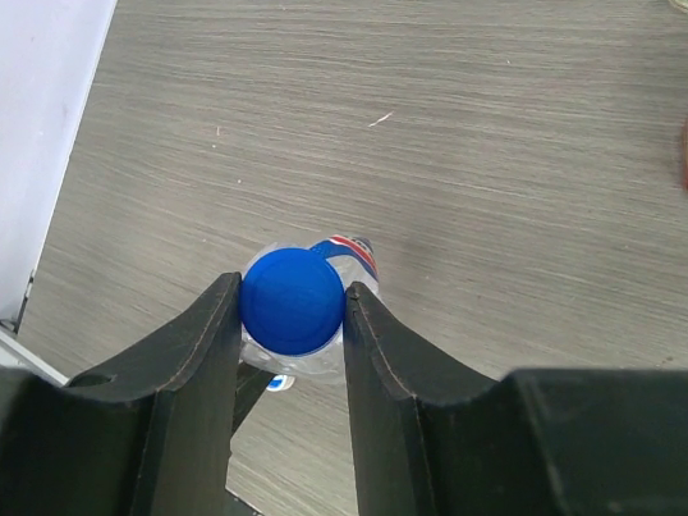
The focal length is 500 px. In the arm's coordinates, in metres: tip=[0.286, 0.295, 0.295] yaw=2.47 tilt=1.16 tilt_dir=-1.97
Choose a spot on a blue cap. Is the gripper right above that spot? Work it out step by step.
Blue cap: pixel (292, 296)
Going straight down, the gripper lands at: (291, 291)
Error right in the image ≈ 0.007 m
Error up in the image ≈ -0.002 m
Image right, in the arm's axes = (cos(yaw), sin(yaw)) = (cos(2.47), sin(2.47)) = (-0.783, 0.622)
Image up, in the arm's axes = (-sin(yaw), cos(yaw)) = (-0.622, -0.783)
Move = error right · image right + error up · image up = 0.007 · (-0.783, 0.622) + (-0.002) · (-0.622, -0.783) = (-0.004, 0.006) m
Target = tip + move = (0.286, 0.295) + (-0.004, 0.006) = (0.282, 0.301) m
Distance to move = √((-0.004)² + 0.006²) = 0.007 m
Lined up (within 0.02 m)? 0.007 < 0.02, so yes
